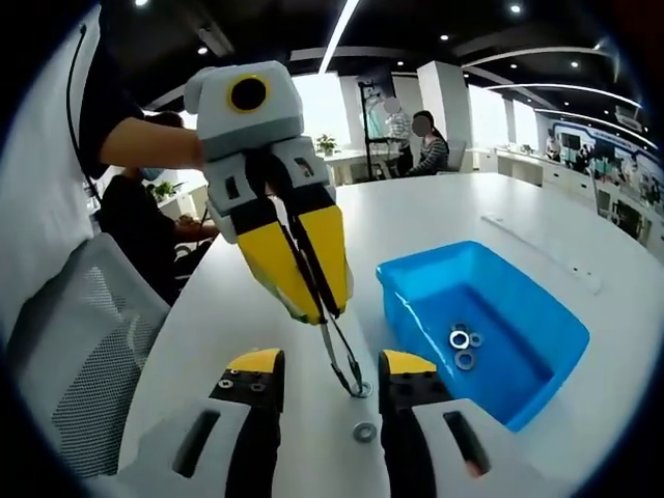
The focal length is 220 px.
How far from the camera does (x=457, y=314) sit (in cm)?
18.0

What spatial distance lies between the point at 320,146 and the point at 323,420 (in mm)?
3277

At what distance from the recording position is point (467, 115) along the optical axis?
302.5 centimetres

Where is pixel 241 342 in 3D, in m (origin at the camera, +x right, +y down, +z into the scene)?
(-0.091, 0.089, 0.191)

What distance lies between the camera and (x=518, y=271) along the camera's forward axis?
14.2 centimetres

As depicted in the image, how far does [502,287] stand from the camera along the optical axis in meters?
0.162

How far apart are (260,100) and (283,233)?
96 mm

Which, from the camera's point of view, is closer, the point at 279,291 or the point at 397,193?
the point at 279,291

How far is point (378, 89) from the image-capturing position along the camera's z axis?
4.842 feet

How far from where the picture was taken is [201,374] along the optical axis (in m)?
0.155

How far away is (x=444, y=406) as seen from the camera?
0.055 metres

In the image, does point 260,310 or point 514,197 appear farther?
point 514,197

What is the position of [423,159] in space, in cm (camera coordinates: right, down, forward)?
(89.7, -93.7, 190.3)

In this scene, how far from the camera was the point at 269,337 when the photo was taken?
0.643 feet

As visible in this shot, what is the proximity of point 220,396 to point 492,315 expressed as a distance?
0.731 feet

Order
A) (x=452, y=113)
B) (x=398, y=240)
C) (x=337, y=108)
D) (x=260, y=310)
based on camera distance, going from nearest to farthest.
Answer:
(x=260, y=310) < (x=398, y=240) < (x=452, y=113) < (x=337, y=108)

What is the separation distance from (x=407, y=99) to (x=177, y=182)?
4.931 metres
